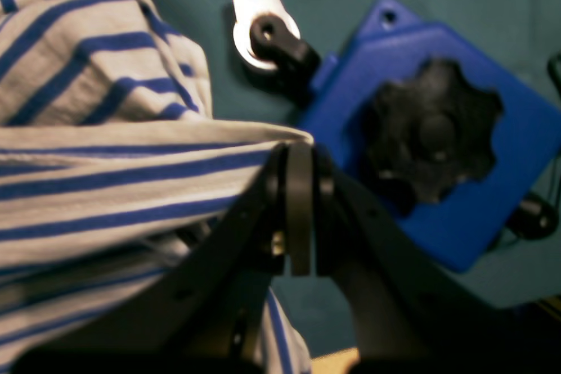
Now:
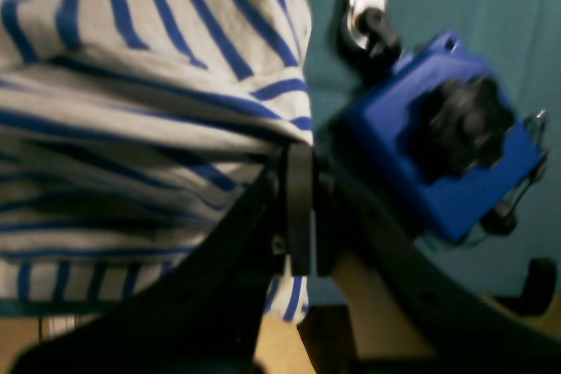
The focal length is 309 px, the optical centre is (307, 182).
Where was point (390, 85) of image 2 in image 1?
[313, 110]
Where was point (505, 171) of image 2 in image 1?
[519, 162]
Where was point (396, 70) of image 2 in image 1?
[318, 84]
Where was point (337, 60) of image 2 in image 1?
[253, 90]
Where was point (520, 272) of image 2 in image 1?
out of view
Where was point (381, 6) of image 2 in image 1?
[275, 9]
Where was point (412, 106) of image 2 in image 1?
[351, 126]
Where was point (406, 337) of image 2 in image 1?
on the gripper
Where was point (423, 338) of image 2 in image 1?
on the gripper
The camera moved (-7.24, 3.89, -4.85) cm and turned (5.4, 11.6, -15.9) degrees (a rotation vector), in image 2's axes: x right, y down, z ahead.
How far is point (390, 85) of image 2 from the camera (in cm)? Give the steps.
In image 1: (313, 110)
Lens distortion: small
With the camera's turn undone = (313, 110) rotated by (-5.4, -11.6, 15.9) degrees = (267, 135)
Parallax in x = 267 - 390 = -123 px
Pixels from centre = 267 - 307 = -40 px
Depth = (focal length * move right - pixels from centre * move ahead) / parallax = (309 * (-7.24) - (-40) * (-4.85)) / (-123) = (-2237.16 - 194) / (-123) = -2431.16 / (-123) = 19.8 cm
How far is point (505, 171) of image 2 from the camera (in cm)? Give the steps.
In image 1: (519, 162)
Lens distortion: small
With the camera's turn undone = (519, 162) rotated by (-5.4, -11.6, 15.9) degrees = (433, 236)
Parallax in x = 433 - 505 = -72 px
Pixels from centre = 433 - 307 = 126 px
Depth = (focal length * move right - pixels from centre * move ahead) / parallax = (309 * (-7.24) - 126 * (-4.85)) / (-72) = (-2237.16 - (-611.1)) / (-72) = -1626.06 / (-72) = 22.6 cm
